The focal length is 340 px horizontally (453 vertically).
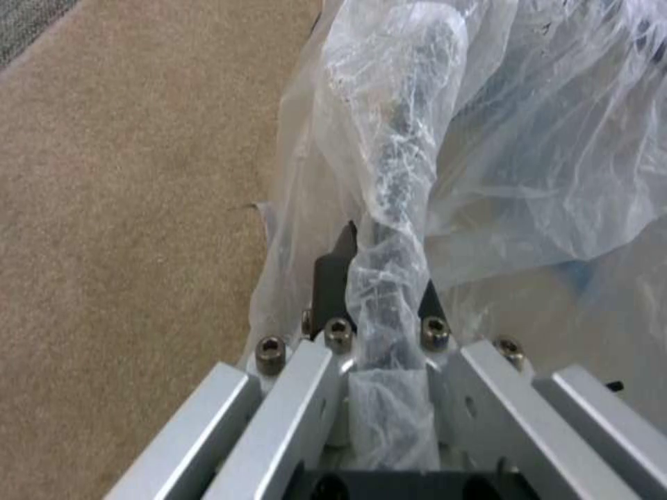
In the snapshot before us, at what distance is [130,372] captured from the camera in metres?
0.303

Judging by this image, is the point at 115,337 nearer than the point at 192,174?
Yes

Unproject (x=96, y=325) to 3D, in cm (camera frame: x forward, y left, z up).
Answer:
(30.4, 21.7, -5.1)

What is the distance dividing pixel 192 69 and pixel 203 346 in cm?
24.1

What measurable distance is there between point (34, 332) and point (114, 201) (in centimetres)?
11.0

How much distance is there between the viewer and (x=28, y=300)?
11.59 inches

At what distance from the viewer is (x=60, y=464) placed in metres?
0.274

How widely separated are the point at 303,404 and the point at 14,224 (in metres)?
0.371

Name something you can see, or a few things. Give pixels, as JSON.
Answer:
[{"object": "crinkly clear bag", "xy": [513, 139]}]

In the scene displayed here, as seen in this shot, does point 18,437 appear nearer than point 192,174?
Yes

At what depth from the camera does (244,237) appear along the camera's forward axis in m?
0.359

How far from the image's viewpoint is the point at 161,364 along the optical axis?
12.23 inches

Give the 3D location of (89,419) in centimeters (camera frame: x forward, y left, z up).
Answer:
(28.6, 21.1, -10.9)

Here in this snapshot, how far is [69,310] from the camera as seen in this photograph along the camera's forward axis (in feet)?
0.988

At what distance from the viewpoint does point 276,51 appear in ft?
1.391

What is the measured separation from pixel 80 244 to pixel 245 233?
15.4cm

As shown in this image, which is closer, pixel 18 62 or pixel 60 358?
pixel 60 358

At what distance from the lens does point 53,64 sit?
34.9 cm
